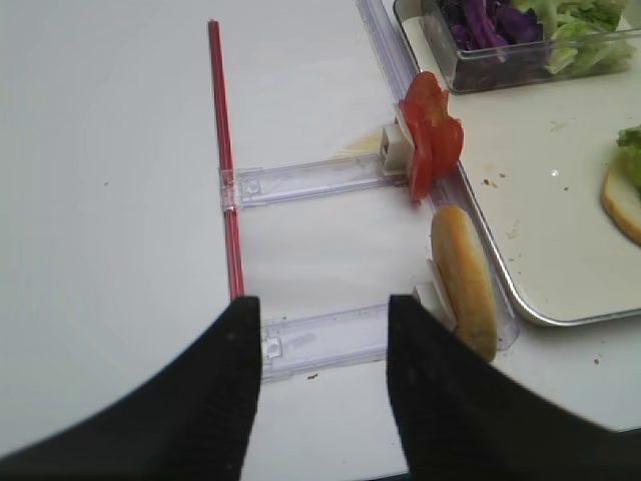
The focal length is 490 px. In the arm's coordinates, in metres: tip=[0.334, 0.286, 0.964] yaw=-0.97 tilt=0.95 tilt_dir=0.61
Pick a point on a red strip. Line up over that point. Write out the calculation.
Red strip: pixel (232, 239)
Where the gripper would land: (321, 455)
Error right in the picture ≈ -0.068 m
Error up in the picture ≈ 0.151 m
Picture right, in the arm's axes = (cos(yaw), sin(yaw)) = (cos(-0.97), sin(-0.97)) = (0.565, -0.825)
Picture up, in the arm's axes = (-sin(yaw), cos(yaw)) = (0.825, 0.565)
Move = error right × picture right + error up × picture up = -0.068 × (0.565, -0.825) + 0.151 × (0.825, 0.565) = (0.086, 0.141) m
Goal = tip + move = (0.334, 0.286) + (0.086, 0.141) = (0.420, 0.427) m
Length of the move = √(0.086² + 0.141²) = 0.165 m
Lined up before moving (within 0.02 m)? 0.165 ≥ 0.02, so no
